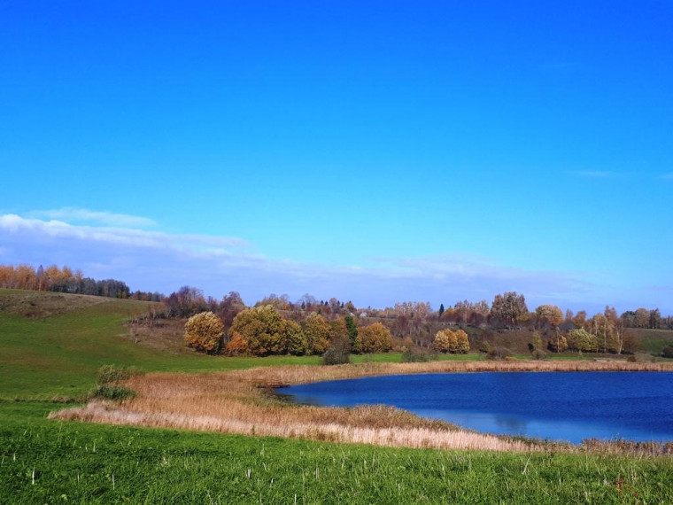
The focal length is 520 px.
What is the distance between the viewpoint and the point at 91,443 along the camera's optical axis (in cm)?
1515

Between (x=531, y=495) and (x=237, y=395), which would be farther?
(x=237, y=395)

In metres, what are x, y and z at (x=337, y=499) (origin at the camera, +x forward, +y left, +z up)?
(10.45, -0.03, -4.95)

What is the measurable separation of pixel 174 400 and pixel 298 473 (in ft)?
78.2

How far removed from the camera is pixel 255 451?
16031 mm

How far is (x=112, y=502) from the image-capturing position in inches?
396

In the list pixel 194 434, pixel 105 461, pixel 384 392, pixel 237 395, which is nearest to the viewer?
pixel 105 461

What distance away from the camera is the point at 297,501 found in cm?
1031

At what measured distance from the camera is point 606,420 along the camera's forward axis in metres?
38.4

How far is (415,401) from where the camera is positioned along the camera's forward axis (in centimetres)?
4825

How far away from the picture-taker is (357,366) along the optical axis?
77062mm

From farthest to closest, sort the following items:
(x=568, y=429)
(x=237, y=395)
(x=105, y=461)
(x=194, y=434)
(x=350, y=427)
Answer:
(x=237, y=395) → (x=568, y=429) → (x=350, y=427) → (x=194, y=434) → (x=105, y=461)

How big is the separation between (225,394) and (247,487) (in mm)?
31553

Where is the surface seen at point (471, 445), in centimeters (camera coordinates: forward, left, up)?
(2186, -567, -809)

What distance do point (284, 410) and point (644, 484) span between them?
1006 inches

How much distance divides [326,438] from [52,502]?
13.7 metres

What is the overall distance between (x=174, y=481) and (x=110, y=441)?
565 cm

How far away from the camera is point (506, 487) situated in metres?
11.0

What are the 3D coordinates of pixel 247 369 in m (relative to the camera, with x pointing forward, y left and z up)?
(69.56, 11.89, -15.56)

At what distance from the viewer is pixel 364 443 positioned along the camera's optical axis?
832 inches

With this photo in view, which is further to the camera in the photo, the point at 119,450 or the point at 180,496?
the point at 119,450

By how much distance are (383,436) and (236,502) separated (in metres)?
13.2

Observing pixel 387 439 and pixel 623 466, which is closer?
pixel 623 466
